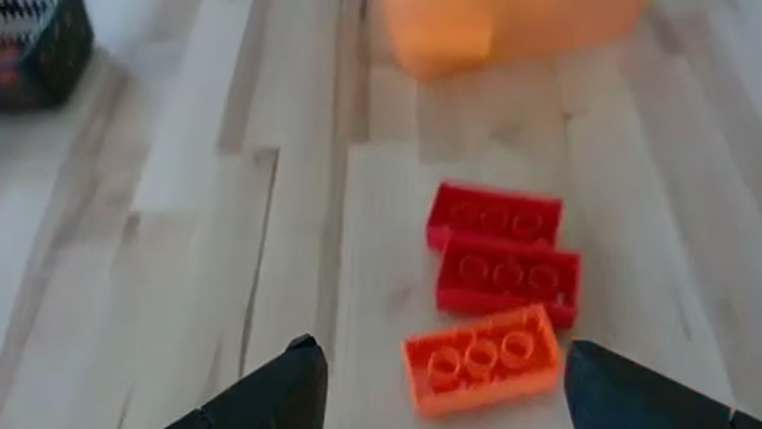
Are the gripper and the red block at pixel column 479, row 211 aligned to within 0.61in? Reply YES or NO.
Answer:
NO
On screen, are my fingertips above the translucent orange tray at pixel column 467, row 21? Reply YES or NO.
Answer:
NO.
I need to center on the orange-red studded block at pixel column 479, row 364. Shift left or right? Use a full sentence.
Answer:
Horizontally, the orange-red studded block at pixel column 479, row 364 is offset from the gripper to the right.
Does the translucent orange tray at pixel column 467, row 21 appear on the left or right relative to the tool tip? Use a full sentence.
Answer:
To bring the tool in line with the translucent orange tray at pixel column 467, row 21, nudge it right.
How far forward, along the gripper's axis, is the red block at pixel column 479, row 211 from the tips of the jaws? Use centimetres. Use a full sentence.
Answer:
The axial distance from the jaws to the red block at pixel column 479, row 211 is 17.8cm.
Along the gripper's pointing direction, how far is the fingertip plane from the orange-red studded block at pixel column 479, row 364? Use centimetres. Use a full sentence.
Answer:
In the pointing direction, the distance still to close between the jaws and the orange-red studded block at pixel column 479, row 364 is 11.4cm.
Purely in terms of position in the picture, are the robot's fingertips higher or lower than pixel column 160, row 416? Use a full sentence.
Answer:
In the picture, the robot's fingertips appear higher than pixel column 160, row 416.
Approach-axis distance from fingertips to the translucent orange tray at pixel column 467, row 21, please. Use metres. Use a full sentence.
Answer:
Moving straight along its axis, the tool tip reaches the level of the translucent orange tray at pixel column 467, row 21 after 0.275m.
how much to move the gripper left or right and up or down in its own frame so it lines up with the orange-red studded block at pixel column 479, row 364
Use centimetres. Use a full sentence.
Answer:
Aligning the claw with the orange-red studded block at pixel column 479, row 364 in the gripper's own frame takes 2.5cm to the right and 6.7cm down.
